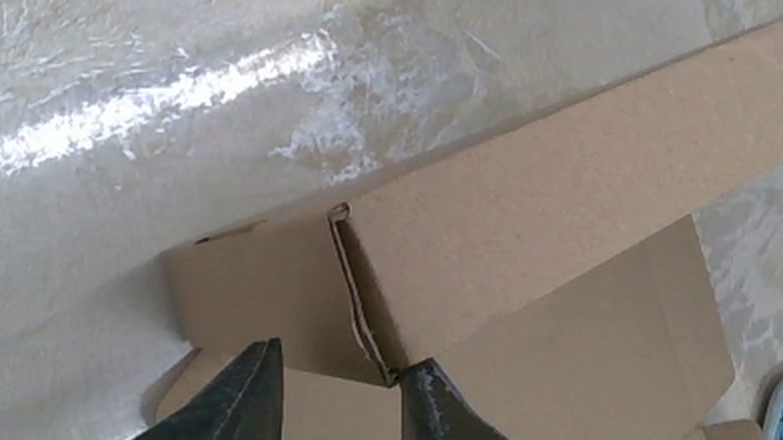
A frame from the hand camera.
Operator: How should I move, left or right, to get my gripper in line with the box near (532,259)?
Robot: right
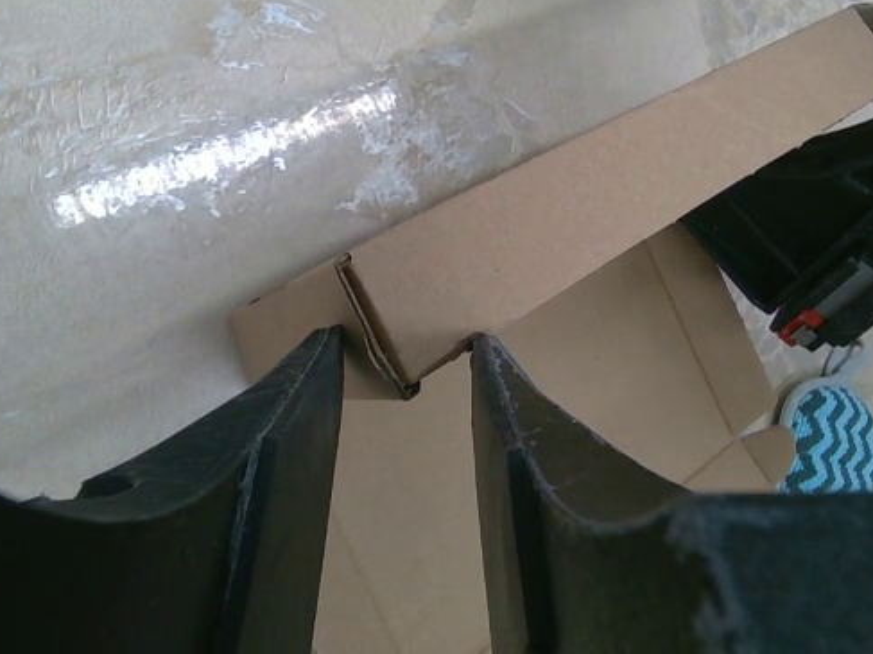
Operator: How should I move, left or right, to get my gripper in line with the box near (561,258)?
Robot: right
